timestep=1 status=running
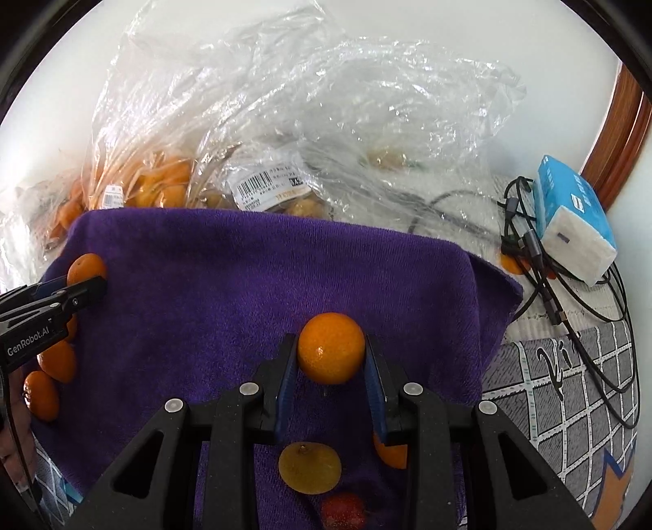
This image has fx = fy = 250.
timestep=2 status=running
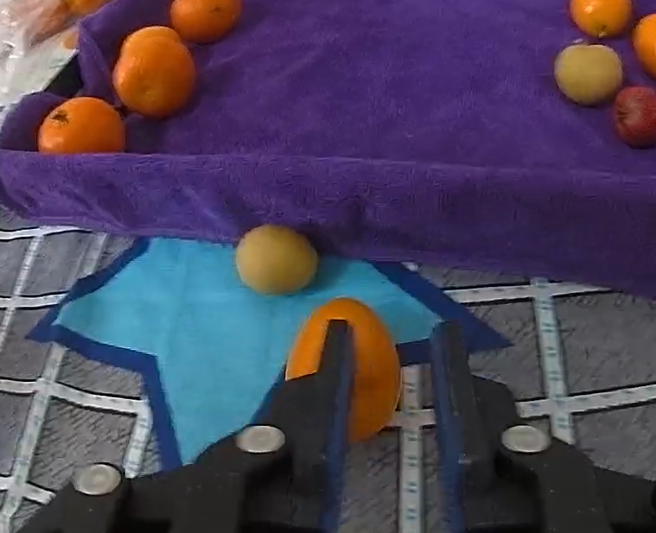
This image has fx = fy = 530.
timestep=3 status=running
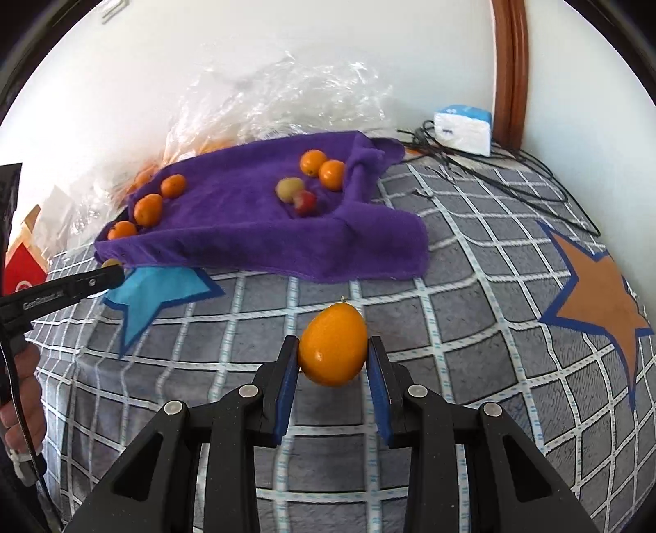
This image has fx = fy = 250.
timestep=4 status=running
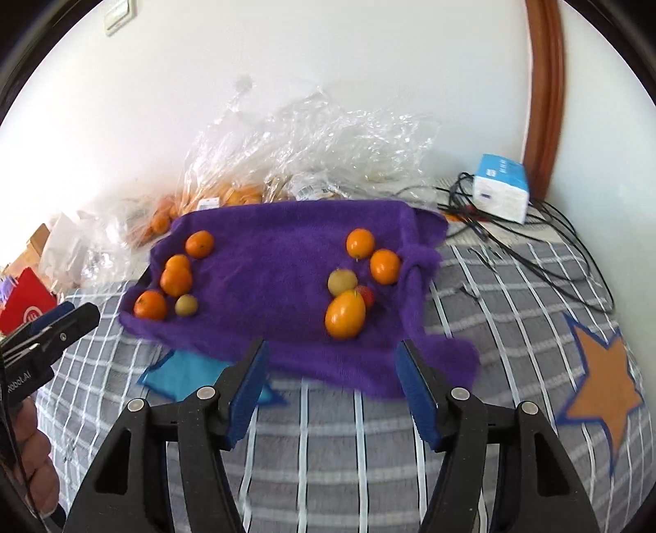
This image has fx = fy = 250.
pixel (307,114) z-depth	34.0 centimeters.
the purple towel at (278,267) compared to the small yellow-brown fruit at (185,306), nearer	The small yellow-brown fruit.
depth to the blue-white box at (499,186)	28.6 centimeters.
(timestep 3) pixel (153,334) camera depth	16.0 centimeters.
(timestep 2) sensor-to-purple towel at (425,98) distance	21.4 centimeters.
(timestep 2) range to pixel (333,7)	27.9 centimeters.
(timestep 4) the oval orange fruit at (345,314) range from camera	20.0 centimeters.
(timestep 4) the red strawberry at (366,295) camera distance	21.9 centimeters.
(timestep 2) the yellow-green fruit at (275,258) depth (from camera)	16.7 centimeters.
